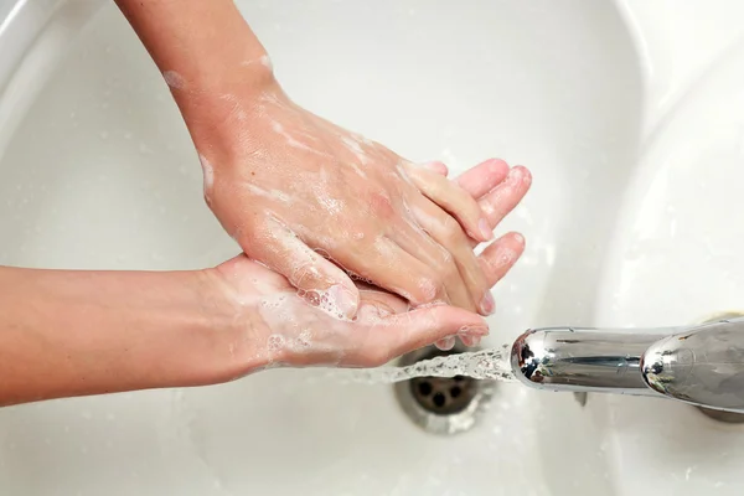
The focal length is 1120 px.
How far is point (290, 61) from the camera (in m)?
0.763
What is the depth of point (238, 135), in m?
0.653
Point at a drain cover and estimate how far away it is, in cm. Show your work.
Pixel: (442, 396)
Endpoints: (399, 382), (481, 411)
Size in the image = sqrt((481 - 399)**2 + (411 - 382)**2) = 87 px
True size ~ 6.0 cm
Depth = focal length * true size / size in the image = 1120 * 6.0 / 87 = 77.2 cm
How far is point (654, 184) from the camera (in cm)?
62.4
